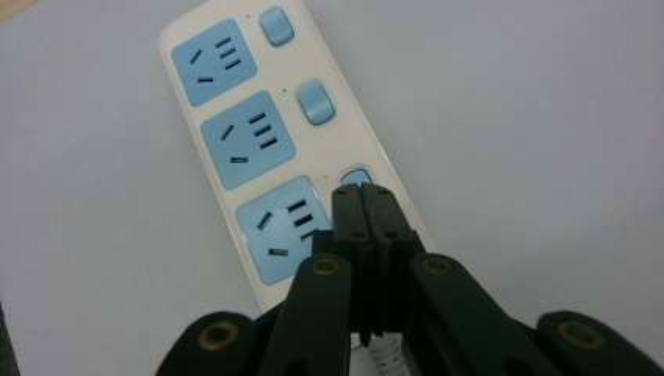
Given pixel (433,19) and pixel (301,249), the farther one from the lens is pixel (433,19).
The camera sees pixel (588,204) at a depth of 145 mm.
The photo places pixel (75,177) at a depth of 190 mm.
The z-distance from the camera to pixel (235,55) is 153 mm.
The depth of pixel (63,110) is 200 mm.
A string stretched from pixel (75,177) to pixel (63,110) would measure 44 mm.
